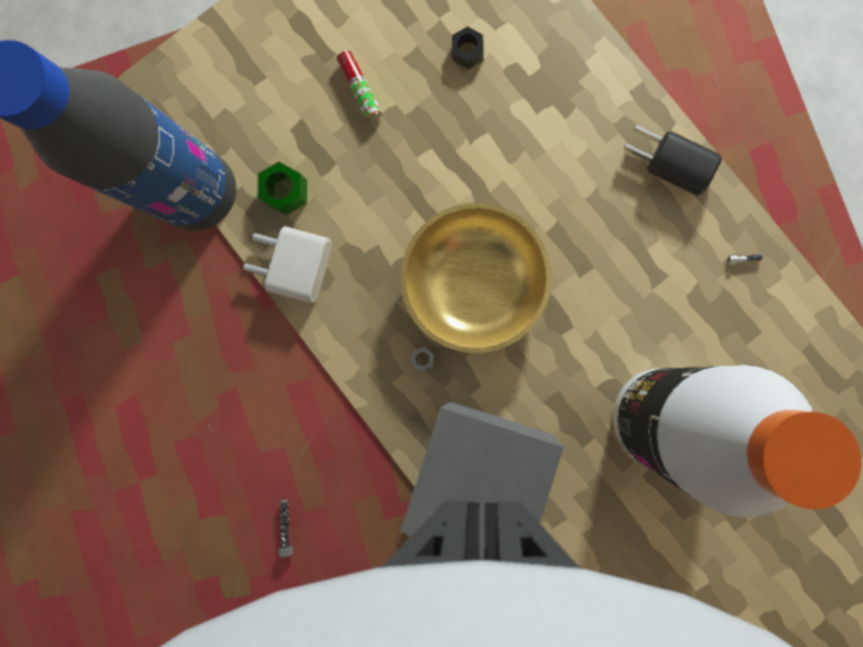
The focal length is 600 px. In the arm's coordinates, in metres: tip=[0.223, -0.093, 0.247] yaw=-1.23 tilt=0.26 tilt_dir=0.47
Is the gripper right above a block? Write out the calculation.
Block: pixel (483, 465)
Where the gripper would land: (495, 433)
Error right in the image ≈ -0.006 m
Error up in the image ≈ -0.016 m
Image right, in the arm's axes = (cos(yaw), sin(yaw)) = (cos(-1.23), sin(-1.23)) = (0.334, -0.942)
Image up, in the arm's axes = (-sin(yaw), cos(yaw)) = (0.942, 0.334)
Move = error right · image right + error up · image up = -0.006 · (0.334, -0.942) + (-0.016) · (0.942, 0.334) = (-0.017, 0.000) m
Goal = tip + move = (0.223, -0.093) + (-0.017, 0.000) = (0.206, -0.093) m
Distance to move = √((-0.017)² + 0.000²) = 0.017 m
Lined up (within 0.02 m)? 0.017 < 0.02, so yes
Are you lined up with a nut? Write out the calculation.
Nut: pixel (416, 362)
Where the gripper would land: (495, 433)
Error right in the image ≈ -0.048 m
Error up in the image ≈ 0.035 m
Image right, in the arm's axes = (cos(yaw), sin(yaw)) = (cos(-1.23), sin(-1.23)) = (0.334, -0.942)
Image up, in the arm's axes = (-sin(yaw), cos(yaw)) = (0.942, 0.334)
Move = error right · image right + error up · image up = -0.048 · (0.334, -0.942) + 0.035 · (0.942, 0.334) = (0.017, 0.057) m
Goal = tip + move = (0.223, -0.093) + (0.017, 0.057) = (0.240, -0.036) m
Distance to move = √(0.017² + 0.057²) = 0.059 m
Lined up (within 0.02 m)? 0.059 ≥ 0.02, so no
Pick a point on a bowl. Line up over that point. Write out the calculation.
Bowl: pixel (476, 277)
Where the gripper would land: (495, 433)
Error right in the image ≈ -0.014 m
Error up in the image ≈ 0.088 m
Image right, in the arm's axes = (cos(yaw), sin(yaw)) = (cos(-1.23), sin(-1.23)) = (0.334, -0.942)
Image up, in the arm's axes = (-sin(yaw), cos(yaw)) = (0.942, 0.334)
Move = error right · image right + error up · image up = -0.014 · (0.334, -0.942) + 0.088 · (0.942, 0.334) = (0.078, 0.043) m
Goal = tip + move = (0.223, -0.093) + (0.078, 0.043) = (0.301, -0.050) m
Distance to move = √(0.078² + 0.043²) = 0.089 m
Lined up already (within 0.02 m)? 0.089 ≥ 0.02, so no
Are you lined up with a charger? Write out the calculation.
Charger: pixel (679, 160)
Where the gripper would land: (495, 433)
Error right in the image ≈ 0.104 m
Error up in the image ≈ 0.154 m
Image right, in the arm's axes = (cos(yaw), sin(yaw)) = (cos(-1.23), sin(-1.23)) = (0.334, -0.942)
Image up, in the arm's axes = (-sin(yaw), cos(yaw)) = (0.942, 0.334)
Move = error right · image right + error up · image up = 0.104 · (0.334, -0.942) + 0.154 · (0.942, 0.334) = (0.180, -0.047) m
Goal = tip + move = (0.223, -0.093) + (0.180, -0.047) = (0.403, -0.140) m
Distance to move = √(0.180² + (-0.047)²) = 0.186 m
Lined up (within 0.02 m)? 0.186 ≥ 0.02, so no
